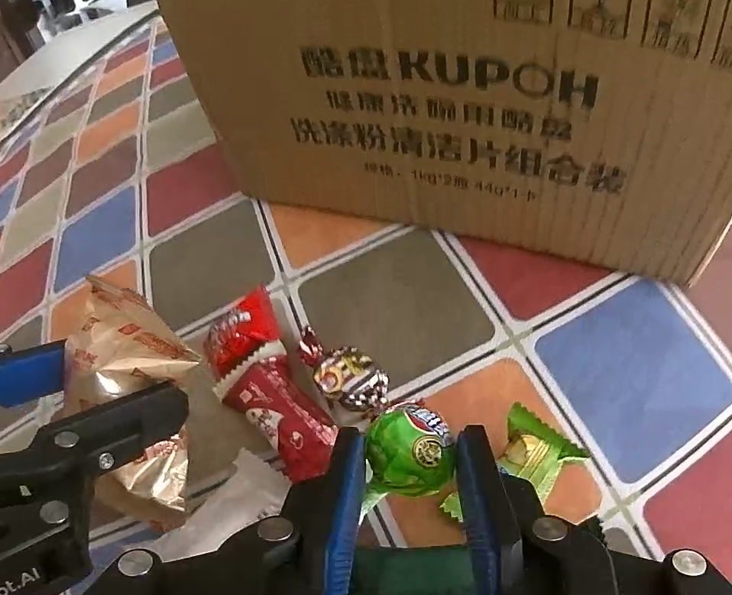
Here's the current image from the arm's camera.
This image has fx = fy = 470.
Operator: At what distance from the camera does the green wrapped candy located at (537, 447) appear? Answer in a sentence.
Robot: Looking through the camera, the green wrapped candy located at (537, 447) is about 13.1 centimetres away.
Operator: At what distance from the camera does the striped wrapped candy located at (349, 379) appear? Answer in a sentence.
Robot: Looking through the camera, the striped wrapped candy located at (349, 379) is about 16.0 centimetres away.
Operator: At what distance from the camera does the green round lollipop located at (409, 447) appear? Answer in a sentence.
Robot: Looking through the camera, the green round lollipop located at (409, 447) is about 11.0 centimetres away.
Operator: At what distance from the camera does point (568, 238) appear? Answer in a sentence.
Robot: Looking through the camera, point (568, 238) is about 17.7 centimetres away.
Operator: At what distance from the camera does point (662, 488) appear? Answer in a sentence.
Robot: Looking through the camera, point (662, 488) is about 13.0 centimetres away.
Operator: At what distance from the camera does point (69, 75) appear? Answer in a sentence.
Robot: Looking through the camera, point (69, 75) is about 52.9 centimetres away.
